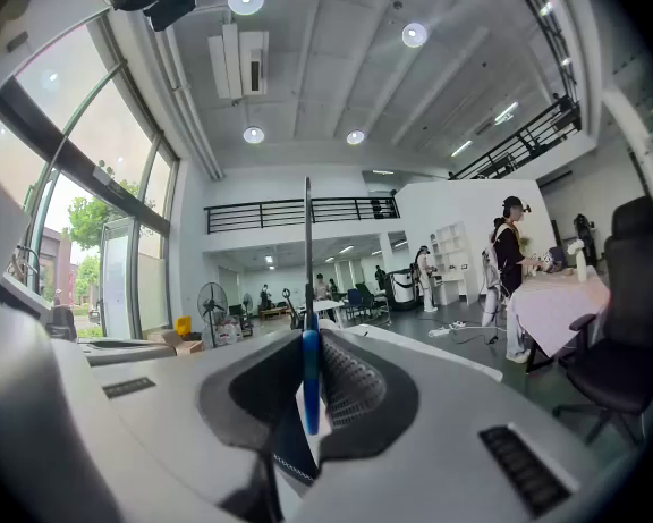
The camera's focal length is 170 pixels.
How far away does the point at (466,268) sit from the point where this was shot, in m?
3.285
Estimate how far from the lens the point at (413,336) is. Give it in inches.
98.1
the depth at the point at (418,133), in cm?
470.9
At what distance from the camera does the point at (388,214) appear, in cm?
542.3
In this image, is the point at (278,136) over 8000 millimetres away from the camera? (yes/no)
No.
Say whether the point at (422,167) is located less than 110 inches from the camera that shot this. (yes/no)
No.
